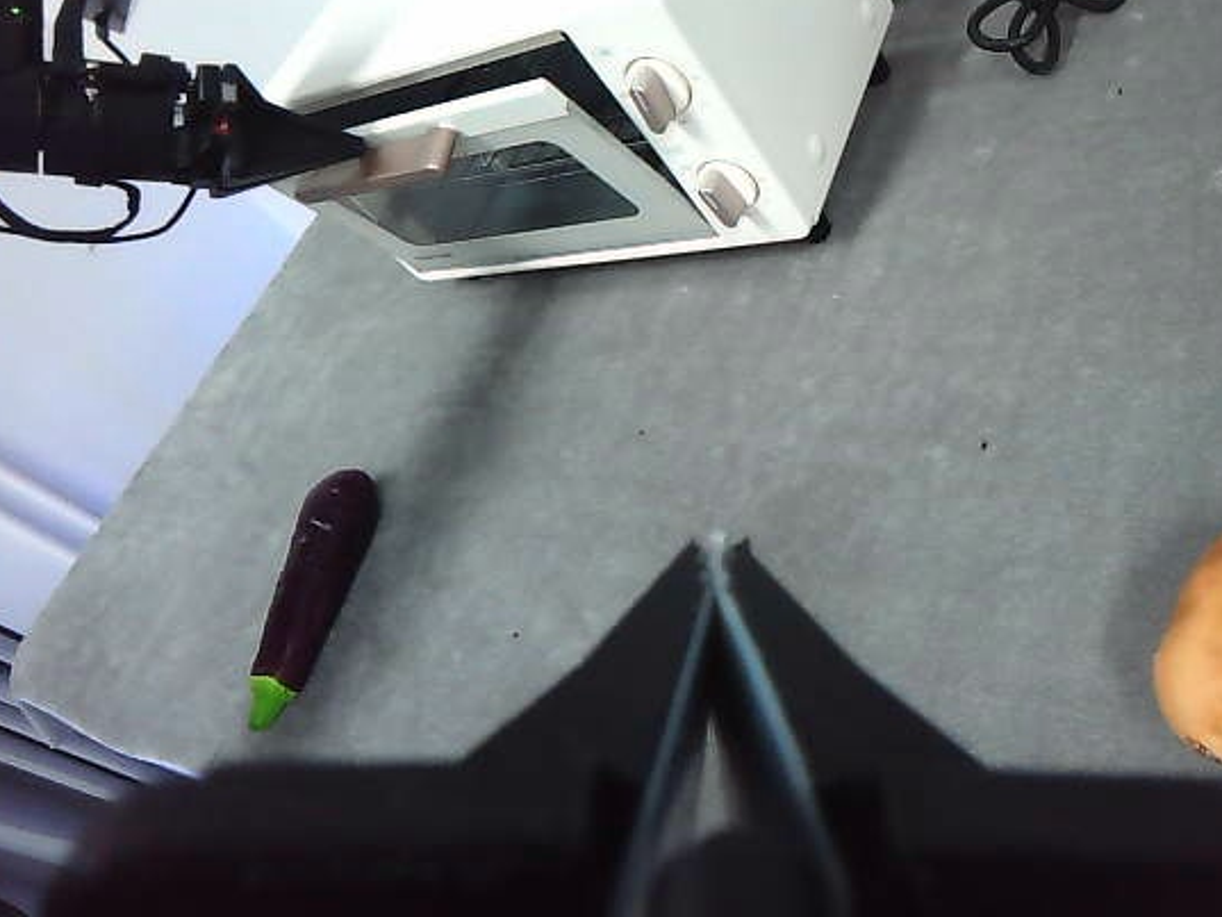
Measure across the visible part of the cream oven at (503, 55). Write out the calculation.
Physical size ≈ 41.6 cm
Edges: (271, 81), (890, 14)
Size in the image = √((890 - 271)² + (81 - 14)²) = 623 px
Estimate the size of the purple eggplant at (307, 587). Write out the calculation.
Physical size ≈ 16.8 cm
Edges: (248, 719), (360, 470)
Size in the image = √((360 - 248)² + (719 - 470)²) = 273 px
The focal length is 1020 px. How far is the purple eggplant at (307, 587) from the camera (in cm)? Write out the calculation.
Distance from the camera = focal length · physical size / size in the image = 1020 · 16.8 / 273 = 62.8 cm
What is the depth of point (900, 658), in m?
0.448
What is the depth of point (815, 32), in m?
0.603
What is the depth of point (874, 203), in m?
0.631
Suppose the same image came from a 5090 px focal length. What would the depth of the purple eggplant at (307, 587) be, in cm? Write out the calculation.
Distance from the camera = focal length · physical size / size in the image = 5090 · 16.8 / 273 = 313.2 cm
